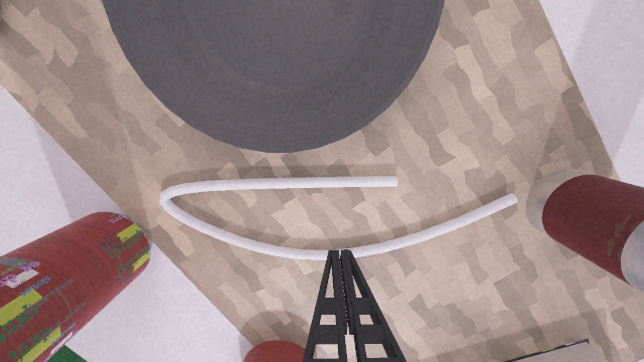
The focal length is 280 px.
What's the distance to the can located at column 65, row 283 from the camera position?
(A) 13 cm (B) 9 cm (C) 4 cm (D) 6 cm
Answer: A
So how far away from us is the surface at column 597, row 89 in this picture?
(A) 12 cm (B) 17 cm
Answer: B
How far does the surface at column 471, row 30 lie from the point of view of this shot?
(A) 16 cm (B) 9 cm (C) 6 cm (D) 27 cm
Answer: A
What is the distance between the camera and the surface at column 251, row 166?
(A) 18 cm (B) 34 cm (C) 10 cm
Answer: A
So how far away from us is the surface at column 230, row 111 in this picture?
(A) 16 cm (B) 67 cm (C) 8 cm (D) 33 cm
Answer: A
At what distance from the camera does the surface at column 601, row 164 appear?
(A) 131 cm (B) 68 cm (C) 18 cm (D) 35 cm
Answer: C
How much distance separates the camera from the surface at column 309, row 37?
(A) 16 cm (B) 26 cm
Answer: A
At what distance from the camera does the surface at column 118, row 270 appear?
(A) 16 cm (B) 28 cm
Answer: A
